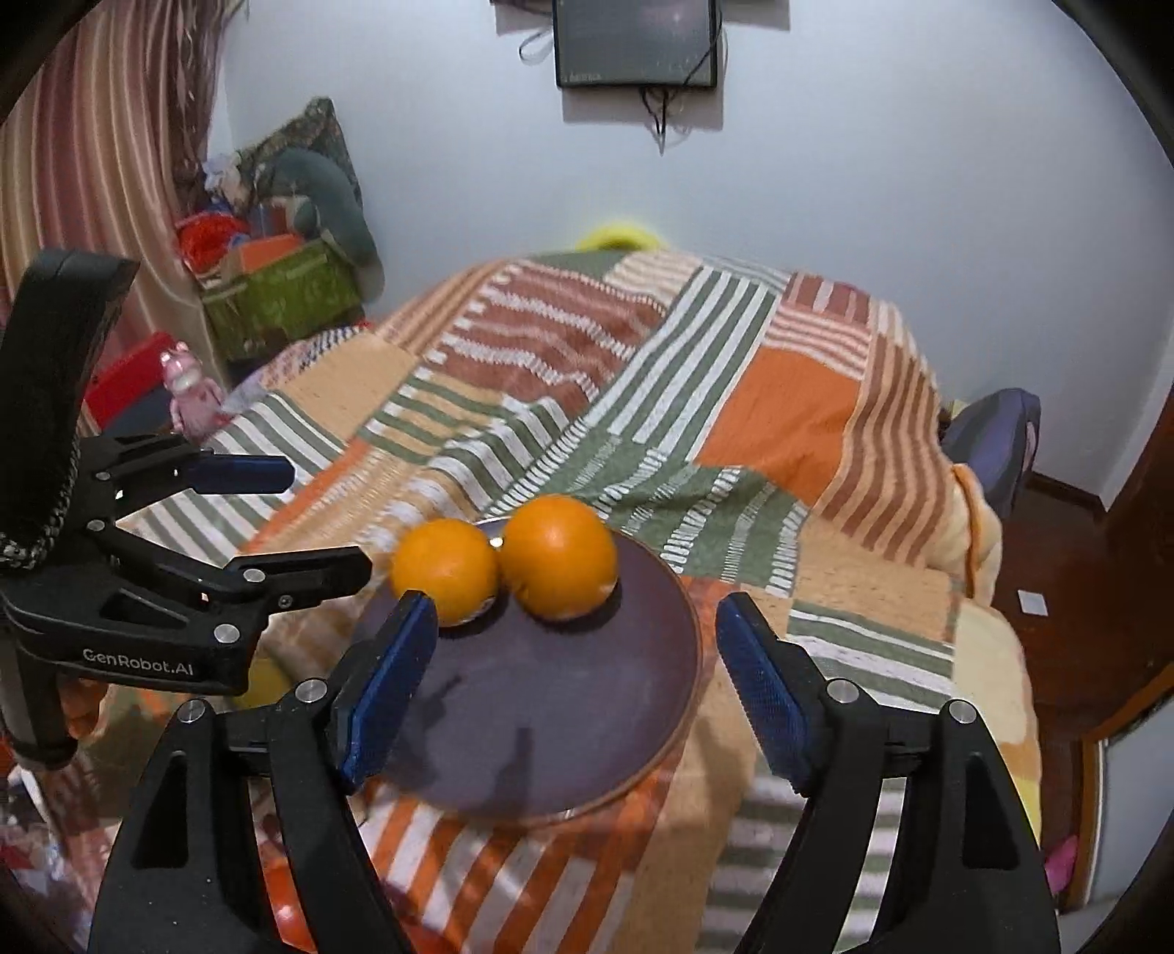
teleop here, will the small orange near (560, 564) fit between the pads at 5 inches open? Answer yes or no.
yes
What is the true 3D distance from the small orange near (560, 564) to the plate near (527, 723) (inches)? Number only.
3.3
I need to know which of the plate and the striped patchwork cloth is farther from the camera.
striped patchwork cloth
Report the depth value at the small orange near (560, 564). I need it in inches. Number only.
8.9
